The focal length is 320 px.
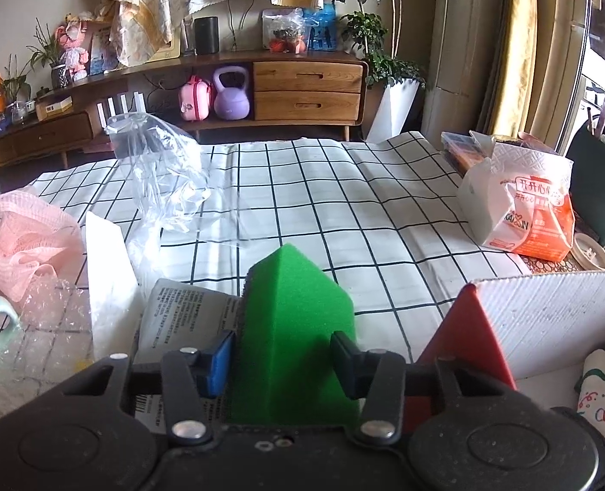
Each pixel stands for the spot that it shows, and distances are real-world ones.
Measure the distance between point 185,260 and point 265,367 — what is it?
0.16 meters

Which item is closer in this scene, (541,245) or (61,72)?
(541,245)

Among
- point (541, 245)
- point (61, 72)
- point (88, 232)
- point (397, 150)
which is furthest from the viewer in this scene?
point (61, 72)

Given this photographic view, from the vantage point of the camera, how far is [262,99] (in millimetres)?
1318

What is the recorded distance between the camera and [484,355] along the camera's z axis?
9.1 centimetres

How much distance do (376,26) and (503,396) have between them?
1.64 meters

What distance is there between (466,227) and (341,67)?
1230 mm

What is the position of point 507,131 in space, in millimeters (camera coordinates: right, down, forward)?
(946, -533, 1187)

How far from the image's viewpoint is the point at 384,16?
123.3cm

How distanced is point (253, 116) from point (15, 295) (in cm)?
138.9

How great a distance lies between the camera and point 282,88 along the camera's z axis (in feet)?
4.25

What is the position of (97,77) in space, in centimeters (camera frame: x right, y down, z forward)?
(-101.1, -86.7, 120.3)

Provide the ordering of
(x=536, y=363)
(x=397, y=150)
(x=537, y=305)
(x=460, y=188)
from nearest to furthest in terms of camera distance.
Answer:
(x=537, y=305) → (x=536, y=363) → (x=460, y=188) → (x=397, y=150)

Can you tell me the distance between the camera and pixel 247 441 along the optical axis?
0.179 feet

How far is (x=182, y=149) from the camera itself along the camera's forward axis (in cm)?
27.1

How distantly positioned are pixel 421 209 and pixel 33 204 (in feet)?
1.14

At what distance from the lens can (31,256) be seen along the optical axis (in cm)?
16.6

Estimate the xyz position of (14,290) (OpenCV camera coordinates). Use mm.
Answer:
(-196, 27, 151)

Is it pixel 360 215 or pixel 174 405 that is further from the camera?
pixel 360 215

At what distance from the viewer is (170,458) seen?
4.7 cm

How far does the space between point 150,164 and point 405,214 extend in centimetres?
24.6

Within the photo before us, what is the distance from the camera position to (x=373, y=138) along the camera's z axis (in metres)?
1.56

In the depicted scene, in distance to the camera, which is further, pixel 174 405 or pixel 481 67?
pixel 481 67
